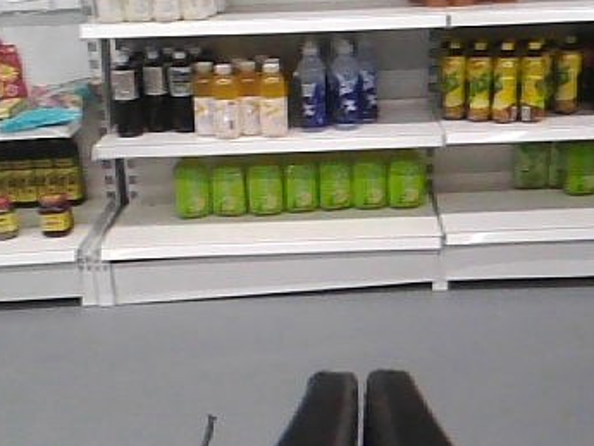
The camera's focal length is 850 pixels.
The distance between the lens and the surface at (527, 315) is 211cm.
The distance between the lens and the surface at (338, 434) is 10cm.
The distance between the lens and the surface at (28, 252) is 230cm.
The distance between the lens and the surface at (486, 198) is 244cm.
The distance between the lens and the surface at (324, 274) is 228cm.
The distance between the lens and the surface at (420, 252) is 225cm.
